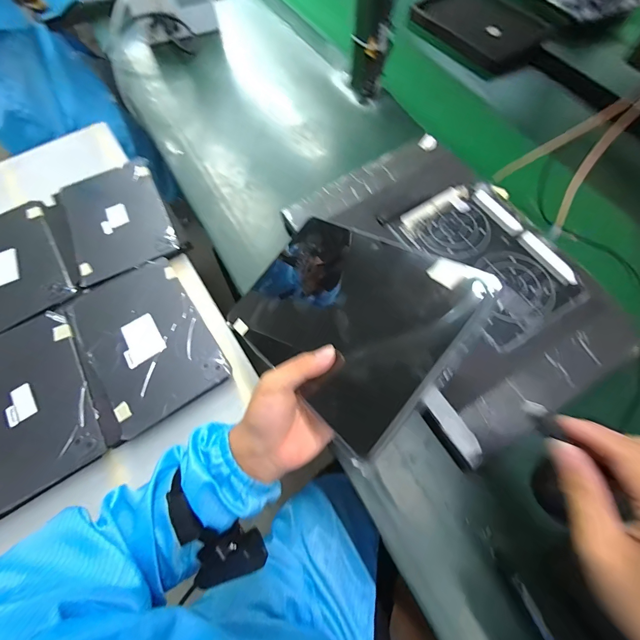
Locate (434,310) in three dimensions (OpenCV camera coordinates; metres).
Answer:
(0.090, -0.008, 0.268)

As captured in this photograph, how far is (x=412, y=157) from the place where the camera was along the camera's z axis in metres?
0.491

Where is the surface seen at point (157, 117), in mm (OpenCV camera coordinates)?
(-301, -375, 629)

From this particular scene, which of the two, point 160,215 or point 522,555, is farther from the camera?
point 160,215

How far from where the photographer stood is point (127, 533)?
0.313 m

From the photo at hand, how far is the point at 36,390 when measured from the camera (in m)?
0.493

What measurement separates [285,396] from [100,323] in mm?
400

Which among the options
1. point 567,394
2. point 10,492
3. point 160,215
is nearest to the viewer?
point 567,394

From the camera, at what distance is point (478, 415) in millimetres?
354

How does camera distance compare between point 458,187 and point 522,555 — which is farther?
point 458,187

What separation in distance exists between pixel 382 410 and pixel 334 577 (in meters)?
0.351

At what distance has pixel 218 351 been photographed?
1.701 feet

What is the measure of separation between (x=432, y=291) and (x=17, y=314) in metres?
0.627

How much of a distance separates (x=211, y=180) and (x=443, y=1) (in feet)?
1.972

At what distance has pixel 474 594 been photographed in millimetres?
316

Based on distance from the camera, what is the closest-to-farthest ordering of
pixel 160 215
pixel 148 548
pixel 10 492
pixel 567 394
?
pixel 148 548 < pixel 567 394 < pixel 10 492 < pixel 160 215

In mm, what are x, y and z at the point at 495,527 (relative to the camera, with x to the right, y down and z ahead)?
(171, 202, 332)

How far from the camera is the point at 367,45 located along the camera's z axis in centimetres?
52.3

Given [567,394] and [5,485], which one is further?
[5,485]

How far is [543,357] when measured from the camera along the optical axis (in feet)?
1.217

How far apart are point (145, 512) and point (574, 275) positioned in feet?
1.707

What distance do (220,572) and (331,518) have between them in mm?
214

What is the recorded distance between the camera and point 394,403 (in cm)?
24.7
